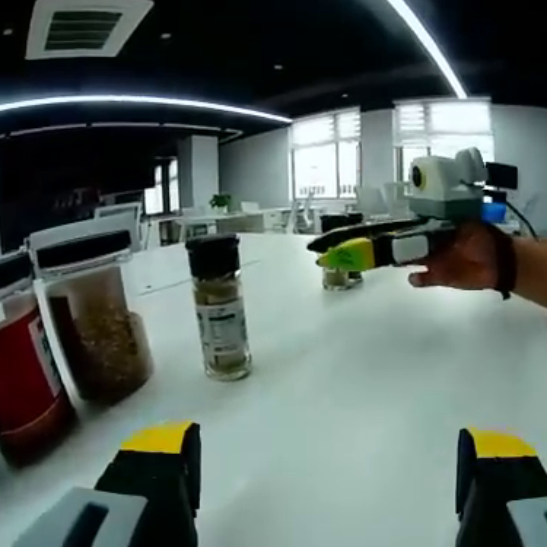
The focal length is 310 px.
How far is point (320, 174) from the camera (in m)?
5.332
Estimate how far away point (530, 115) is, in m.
3.132
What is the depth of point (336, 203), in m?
5.105
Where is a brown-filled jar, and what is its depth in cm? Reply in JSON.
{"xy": [94, 315], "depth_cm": 17.3}
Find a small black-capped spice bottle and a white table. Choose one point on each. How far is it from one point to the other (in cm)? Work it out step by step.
Small black-capped spice bottle: at (219, 308), depth ≈ 20.7 cm
White table: at (356, 398), depth ≈ 20.0 cm
Offset across the image ≈ 11.3 cm
Depth offset = 20.7 - 20.0 = 0.7 cm
Distance = √(offset across the image² + depth offset²) = √(11.3² + 0.7²) = 11.3 cm
